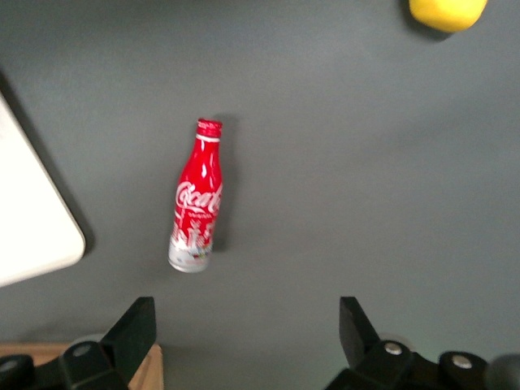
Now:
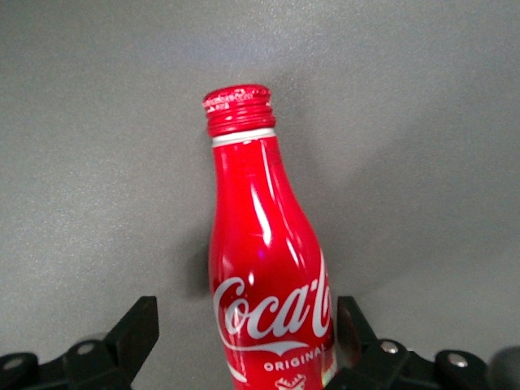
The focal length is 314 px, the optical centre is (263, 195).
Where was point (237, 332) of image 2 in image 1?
[184, 200]
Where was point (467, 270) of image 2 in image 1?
[279, 214]
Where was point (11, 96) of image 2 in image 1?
[118, 80]
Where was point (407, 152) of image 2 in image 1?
[270, 161]
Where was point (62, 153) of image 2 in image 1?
[131, 111]
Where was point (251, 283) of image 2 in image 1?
[193, 186]
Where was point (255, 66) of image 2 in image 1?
[223, 106]
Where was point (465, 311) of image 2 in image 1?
[273, 229]
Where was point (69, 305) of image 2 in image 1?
[112, 173]
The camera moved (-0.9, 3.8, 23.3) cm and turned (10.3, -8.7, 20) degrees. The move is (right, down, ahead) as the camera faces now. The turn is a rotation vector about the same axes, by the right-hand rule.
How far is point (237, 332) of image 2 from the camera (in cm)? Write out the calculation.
Same point in image 1: (184, 200)
Lens distortion: small
With the camera's turn undone = (184, 200) rotated by (-10.3, 8.7, -20) degrees = (247, 274)
Disparity in y = 274 - 332 = -58 px
Pixels from centre = 274 - 195 = 79 px
Depth = (focal length * move down - pixels from centre * move ahead) / disparity = (314 * 3.8 - 79 * 23.3) / (-58) = (1193.2 - 1840.7) / (-58) = -647.5 / (-58) = 11.2 cm
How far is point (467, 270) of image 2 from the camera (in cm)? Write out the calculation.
Same point in image 1: (279, 214)
Lens distortion: small
With the camera's turn undone = (279, 214) rotated by (-10.3, 8.7, -20) degrees = (344, 256)
Disparity in x = 344 - 467 = -123 px
Pixels from centre = 344 - 263 = 81 px
Depth = (focal length * move right - pixels from centre * move ahead) / disparity = (314 * (-0.9) - 81 * 23.3) / (-123) = (-282.6 - 1887.3) / (-123) = -2169.9 / (-123) = 17.6 cm
